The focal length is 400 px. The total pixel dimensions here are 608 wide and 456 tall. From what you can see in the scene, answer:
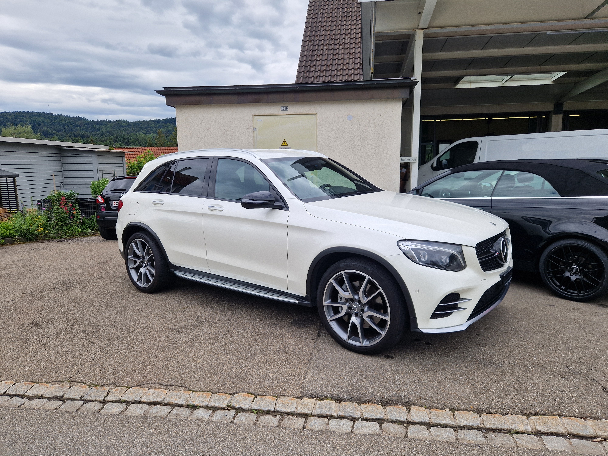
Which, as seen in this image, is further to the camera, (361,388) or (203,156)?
(203,156)

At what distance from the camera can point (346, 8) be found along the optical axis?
1495 cm

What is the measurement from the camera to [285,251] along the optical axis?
3.67 meters

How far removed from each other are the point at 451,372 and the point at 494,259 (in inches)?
39.2

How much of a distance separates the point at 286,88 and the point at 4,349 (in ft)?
22.9

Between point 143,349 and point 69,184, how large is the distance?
993 inches

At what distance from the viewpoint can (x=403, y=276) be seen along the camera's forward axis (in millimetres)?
3027

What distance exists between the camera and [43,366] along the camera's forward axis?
133 inches

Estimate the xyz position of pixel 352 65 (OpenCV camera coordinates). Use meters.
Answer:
(1.48, -5.00, 12.48)

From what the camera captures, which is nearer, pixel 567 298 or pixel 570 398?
pixel 570 398

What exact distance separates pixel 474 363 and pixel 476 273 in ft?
2.45

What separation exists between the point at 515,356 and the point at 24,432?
11.8 feet

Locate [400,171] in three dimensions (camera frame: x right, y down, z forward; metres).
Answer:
(2.37, -1.39, 9.96)

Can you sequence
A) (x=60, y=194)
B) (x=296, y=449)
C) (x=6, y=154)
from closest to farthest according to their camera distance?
(x=296, y=449), (x=60, y=194), (x=6, y=154)

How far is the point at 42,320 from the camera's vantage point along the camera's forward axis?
4.36 meters

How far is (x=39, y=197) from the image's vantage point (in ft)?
72.3

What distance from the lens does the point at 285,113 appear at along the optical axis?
9.08m

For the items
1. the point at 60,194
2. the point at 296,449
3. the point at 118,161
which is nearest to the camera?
the point at 296,449

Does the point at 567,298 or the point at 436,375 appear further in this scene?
the point at 567,298

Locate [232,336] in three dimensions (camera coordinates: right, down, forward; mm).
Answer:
(-678, 1023, 3818)

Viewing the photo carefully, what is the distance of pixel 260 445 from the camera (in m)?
2.41

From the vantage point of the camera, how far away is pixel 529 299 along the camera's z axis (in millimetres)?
4637

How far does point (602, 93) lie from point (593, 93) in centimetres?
46
